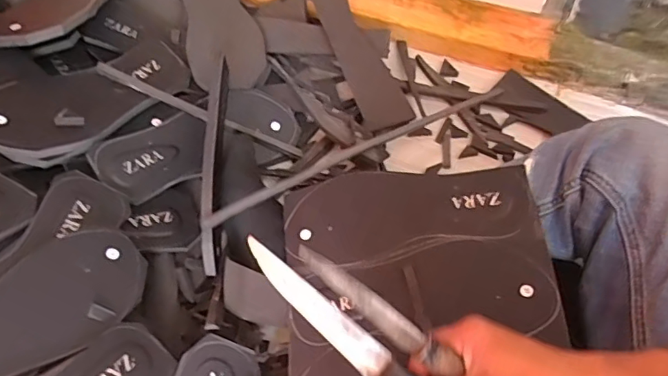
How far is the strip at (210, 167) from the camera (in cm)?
56.3
